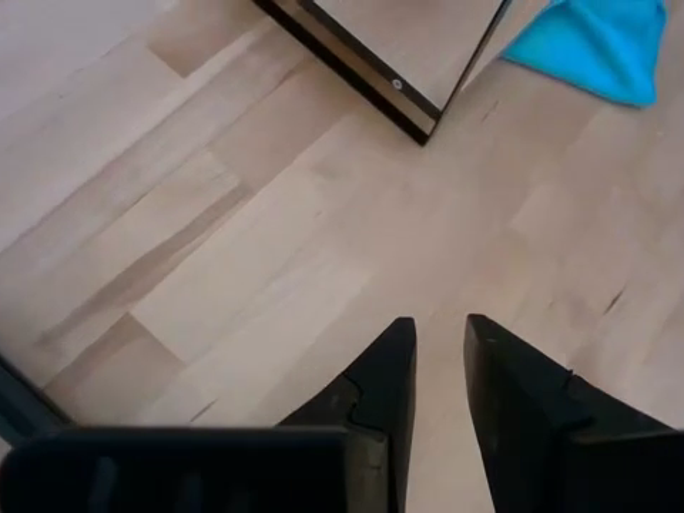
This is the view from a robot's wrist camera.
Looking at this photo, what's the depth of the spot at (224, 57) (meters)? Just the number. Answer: 0.338
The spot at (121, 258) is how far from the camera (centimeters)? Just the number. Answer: 29.4
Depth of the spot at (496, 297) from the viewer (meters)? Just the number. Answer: 0.314
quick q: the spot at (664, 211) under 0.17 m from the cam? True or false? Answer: false
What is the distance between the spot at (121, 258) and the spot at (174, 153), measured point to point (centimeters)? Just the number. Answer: 7.6
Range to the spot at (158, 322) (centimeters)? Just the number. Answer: 28.7
